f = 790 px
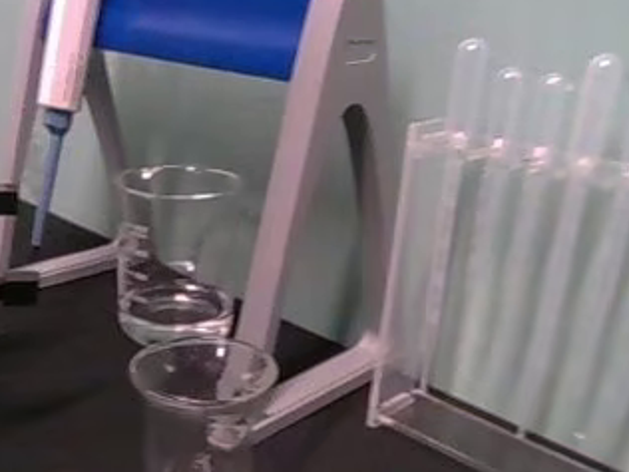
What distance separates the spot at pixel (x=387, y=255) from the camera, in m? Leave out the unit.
0.515
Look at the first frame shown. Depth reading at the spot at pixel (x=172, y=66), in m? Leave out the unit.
0.662
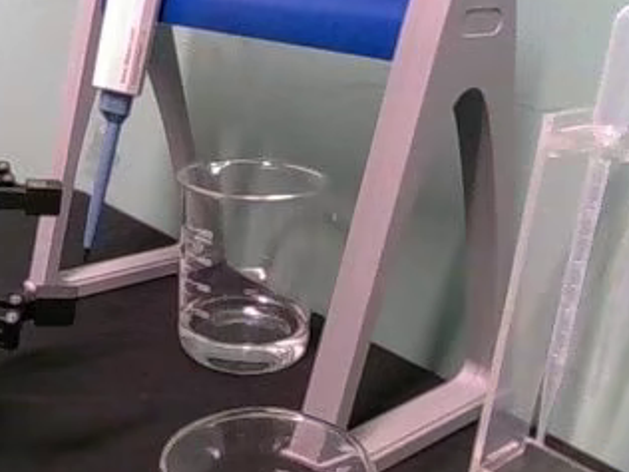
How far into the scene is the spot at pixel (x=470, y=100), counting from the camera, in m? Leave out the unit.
0.377
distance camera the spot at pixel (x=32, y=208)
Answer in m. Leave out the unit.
0.379
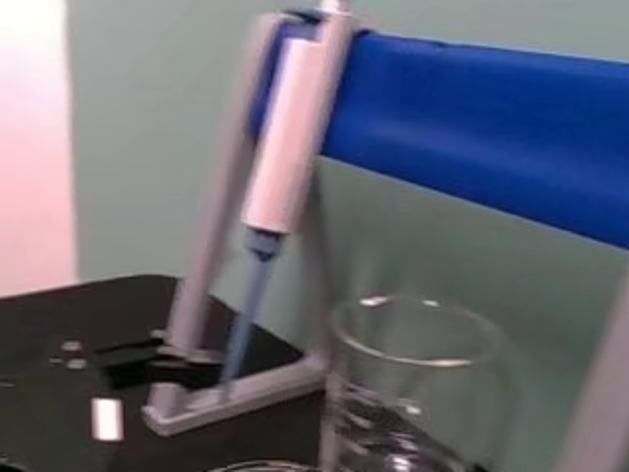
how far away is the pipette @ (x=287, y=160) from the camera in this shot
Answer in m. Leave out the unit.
0.429
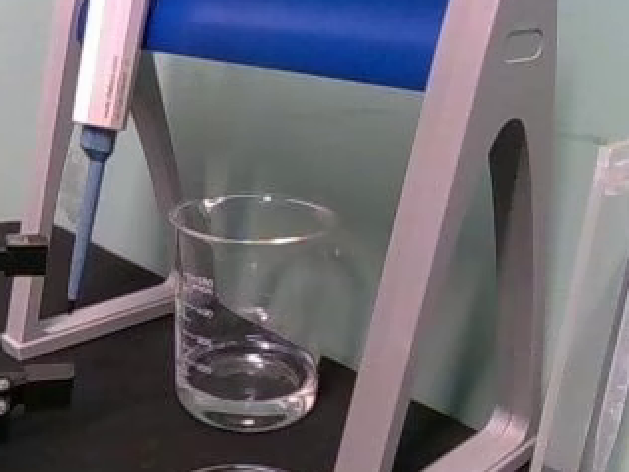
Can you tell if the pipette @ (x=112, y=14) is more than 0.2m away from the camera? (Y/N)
Y
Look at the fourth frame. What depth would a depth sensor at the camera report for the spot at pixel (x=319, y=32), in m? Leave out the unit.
0.350
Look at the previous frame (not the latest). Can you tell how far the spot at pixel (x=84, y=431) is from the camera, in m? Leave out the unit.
0.287
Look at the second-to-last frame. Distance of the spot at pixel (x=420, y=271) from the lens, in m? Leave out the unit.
0.549
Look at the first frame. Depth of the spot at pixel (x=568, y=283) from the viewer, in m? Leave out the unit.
0.465
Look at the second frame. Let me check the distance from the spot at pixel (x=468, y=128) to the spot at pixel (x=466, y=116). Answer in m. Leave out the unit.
0.007
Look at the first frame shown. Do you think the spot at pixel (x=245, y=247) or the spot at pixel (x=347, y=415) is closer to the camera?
spot at pixel (x=347, y=415)
